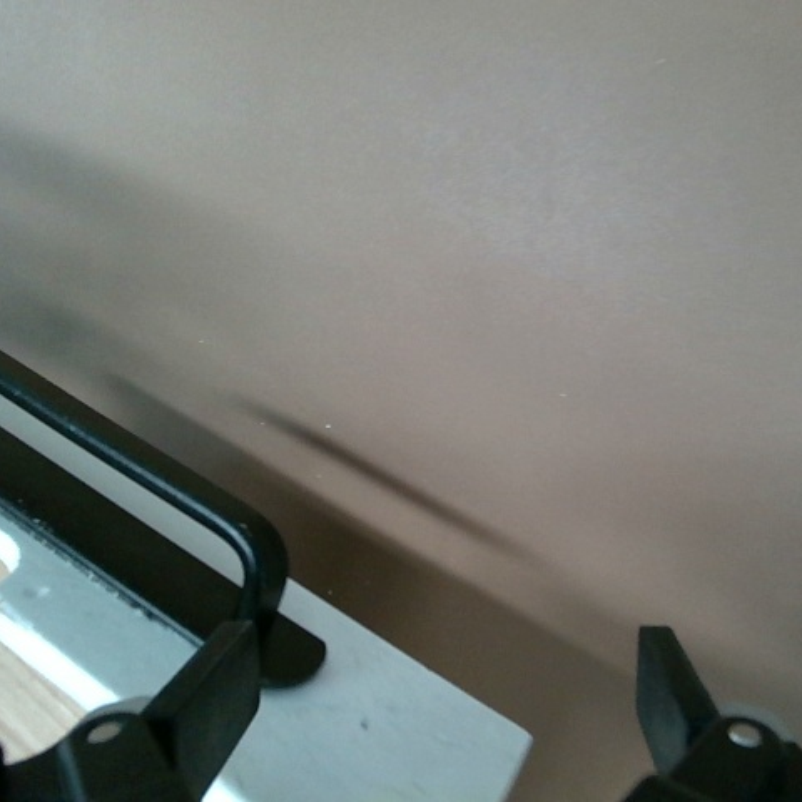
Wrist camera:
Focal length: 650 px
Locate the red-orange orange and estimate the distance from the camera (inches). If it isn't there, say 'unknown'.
unknown
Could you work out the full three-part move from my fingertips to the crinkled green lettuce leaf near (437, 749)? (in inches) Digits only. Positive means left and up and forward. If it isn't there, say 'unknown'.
unknown
